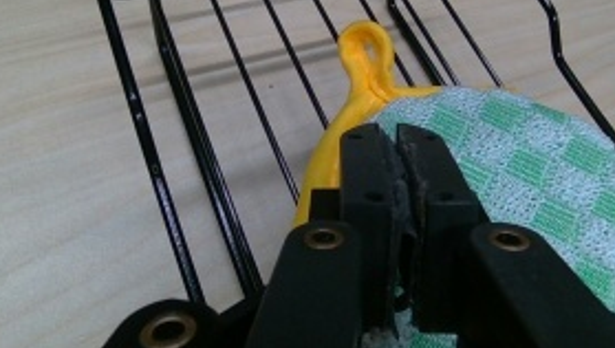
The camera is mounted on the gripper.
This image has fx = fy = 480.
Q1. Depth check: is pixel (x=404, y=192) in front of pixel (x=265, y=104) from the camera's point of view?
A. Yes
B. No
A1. A.

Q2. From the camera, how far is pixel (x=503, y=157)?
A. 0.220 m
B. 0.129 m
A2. B.

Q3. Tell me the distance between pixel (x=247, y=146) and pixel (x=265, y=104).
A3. 0.020 m.

